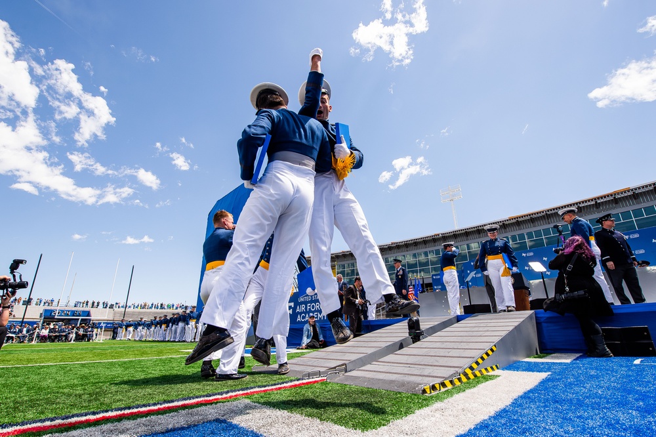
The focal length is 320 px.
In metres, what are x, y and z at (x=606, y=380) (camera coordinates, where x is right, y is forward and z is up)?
(2.22, 2.54, -1.29)

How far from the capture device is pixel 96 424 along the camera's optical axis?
1.61 meters

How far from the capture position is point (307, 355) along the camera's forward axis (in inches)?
181

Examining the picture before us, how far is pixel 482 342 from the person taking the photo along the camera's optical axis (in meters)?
3.63

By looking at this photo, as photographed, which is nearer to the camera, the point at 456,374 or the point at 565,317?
the point at 456,374

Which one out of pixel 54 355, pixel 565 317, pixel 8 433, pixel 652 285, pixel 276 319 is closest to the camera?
pixel 8 433

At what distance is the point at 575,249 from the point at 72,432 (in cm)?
561

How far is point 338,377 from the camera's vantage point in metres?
2.96

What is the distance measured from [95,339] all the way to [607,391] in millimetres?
32635

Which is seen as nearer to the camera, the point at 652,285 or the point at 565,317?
the point at 565,317

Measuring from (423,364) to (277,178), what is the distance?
221cm

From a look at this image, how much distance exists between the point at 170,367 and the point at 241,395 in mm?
2846

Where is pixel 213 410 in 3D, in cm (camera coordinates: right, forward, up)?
(-67, 185, -112)

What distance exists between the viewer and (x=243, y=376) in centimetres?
333

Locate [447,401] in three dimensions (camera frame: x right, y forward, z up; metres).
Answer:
(0.77, 2.04, -1.17)

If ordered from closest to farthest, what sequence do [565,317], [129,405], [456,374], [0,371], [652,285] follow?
[129,405] < [456,374] < [0,371] < [565,317] < [652,285]

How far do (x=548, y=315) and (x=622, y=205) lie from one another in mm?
38327

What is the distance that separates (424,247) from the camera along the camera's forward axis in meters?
46.2

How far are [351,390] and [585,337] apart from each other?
12.9 feet

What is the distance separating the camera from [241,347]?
3553 millimetres

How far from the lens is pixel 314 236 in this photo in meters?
2.78

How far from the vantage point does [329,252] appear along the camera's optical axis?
2811 millimetres

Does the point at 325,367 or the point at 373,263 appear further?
the point at 325,367
